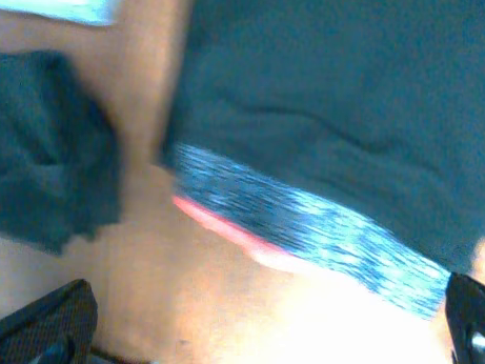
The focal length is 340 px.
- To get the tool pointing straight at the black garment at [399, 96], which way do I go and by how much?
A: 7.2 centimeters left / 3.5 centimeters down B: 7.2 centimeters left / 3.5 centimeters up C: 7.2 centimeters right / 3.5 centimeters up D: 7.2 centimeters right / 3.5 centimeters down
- C
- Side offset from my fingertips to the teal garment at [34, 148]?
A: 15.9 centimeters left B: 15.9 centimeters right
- A
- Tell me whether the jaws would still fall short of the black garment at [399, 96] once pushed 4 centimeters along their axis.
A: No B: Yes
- B
